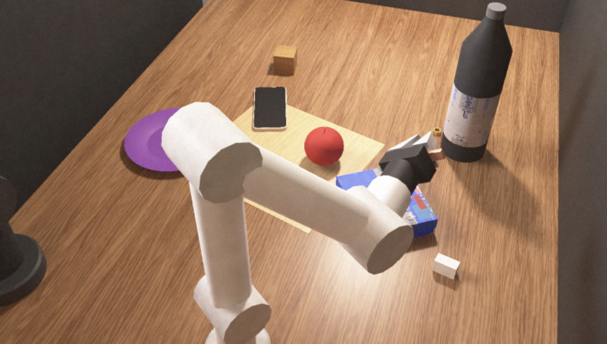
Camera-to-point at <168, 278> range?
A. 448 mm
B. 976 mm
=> B.
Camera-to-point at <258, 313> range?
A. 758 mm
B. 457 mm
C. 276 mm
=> A.
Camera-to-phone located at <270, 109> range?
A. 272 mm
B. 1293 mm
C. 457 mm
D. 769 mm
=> B.
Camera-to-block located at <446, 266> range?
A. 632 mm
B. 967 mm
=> B.
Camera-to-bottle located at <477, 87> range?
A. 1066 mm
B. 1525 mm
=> A.
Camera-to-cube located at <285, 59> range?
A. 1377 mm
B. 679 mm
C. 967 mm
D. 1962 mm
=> A.
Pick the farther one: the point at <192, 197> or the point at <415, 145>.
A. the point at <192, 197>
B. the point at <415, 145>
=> B.
